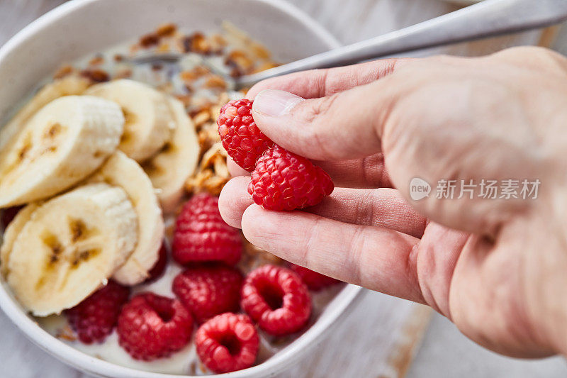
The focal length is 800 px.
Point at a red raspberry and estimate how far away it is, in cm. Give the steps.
Position in the image: (288, 181)
Edge pixels: (251, 176), (334, 187)
Apparent size = √((334 − 251)² + (187 − 176)²) = 84 px
Physical size ≈ 2.2 cm
Distance = focal length × physical size ÷ apparent size = 800 × 2.2 ÷ 84 = 21.0 cm
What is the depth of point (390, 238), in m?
0.225
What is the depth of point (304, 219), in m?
0.223
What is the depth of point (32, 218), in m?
0.272
